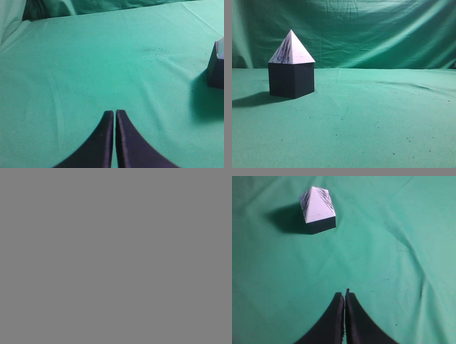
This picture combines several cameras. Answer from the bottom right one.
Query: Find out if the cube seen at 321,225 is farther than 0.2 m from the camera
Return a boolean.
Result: true
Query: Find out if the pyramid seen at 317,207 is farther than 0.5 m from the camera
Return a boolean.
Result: false
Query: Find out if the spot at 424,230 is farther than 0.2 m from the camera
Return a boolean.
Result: true
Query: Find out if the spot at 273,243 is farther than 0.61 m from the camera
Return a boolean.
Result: false
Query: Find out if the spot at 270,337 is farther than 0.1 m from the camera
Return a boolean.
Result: true
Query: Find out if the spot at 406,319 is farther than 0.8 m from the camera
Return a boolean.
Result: false
